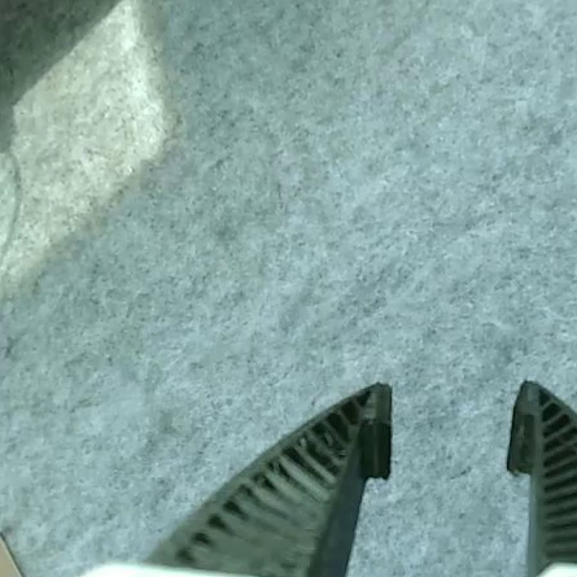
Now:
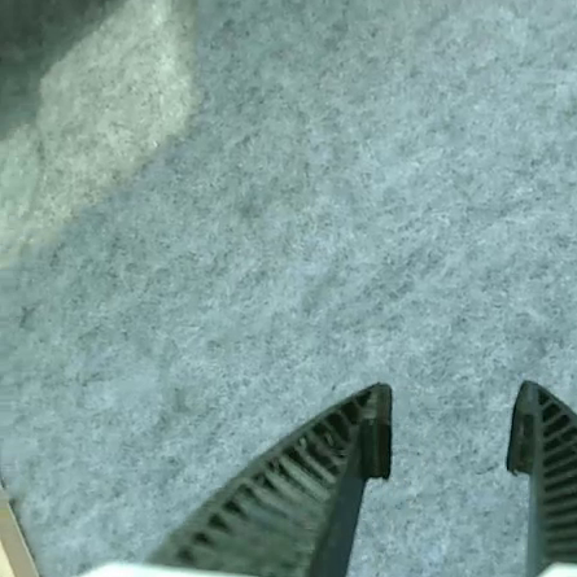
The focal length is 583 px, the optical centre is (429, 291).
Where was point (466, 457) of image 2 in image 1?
[440, 463]
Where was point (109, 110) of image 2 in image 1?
[83, 137]
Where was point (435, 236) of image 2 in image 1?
[404, 252]
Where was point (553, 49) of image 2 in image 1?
[511, 66]
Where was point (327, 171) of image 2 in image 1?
[299, 192]
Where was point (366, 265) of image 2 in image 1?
[339, 282]
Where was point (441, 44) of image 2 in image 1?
[404, 63]
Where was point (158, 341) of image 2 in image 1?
[143, 365]
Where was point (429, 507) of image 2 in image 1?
[408, 512]
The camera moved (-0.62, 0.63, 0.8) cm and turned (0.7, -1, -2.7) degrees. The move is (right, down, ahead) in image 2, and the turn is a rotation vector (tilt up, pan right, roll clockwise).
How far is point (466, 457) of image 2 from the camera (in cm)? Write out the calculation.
Same point in image 1: (440, 463)
Lens distortion: small
With the camera's turn undone = (440, 463) rotated by (-0.7, 1, 2.7) degrees = (442, 471)
Shift in x = 442 - 466 = -24 px
Pixels from centre = 442 - 429 = 13 px
Depth = (focal length * move right - pixels from centre * move ahead) / shift = (583 * (-0.62) - 13 * 0.8) / (-24) = (-361.46 - 10.4) / (-24) = -371.86 / (-24) = 15.5 cm
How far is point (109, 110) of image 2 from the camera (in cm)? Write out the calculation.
Same point in image 1: (83, 137)
Lens distortion: small
With the camera's turn undone = (83, 137) rotated by (-0.7, 1, 2.7) degrees = (105, 130)
Shift in y = 130 - 110 = 20 px
Pixels from centre = 130 - 291 = -161 px
Depth = (focal length * move down - pixels from centre * move ahead) / shift = (583 * 0.63 - (-161) * 0.8) / 20 = (367.29 - (-128.8)) / 20 = 496.09 / 20 = 24.8 cm
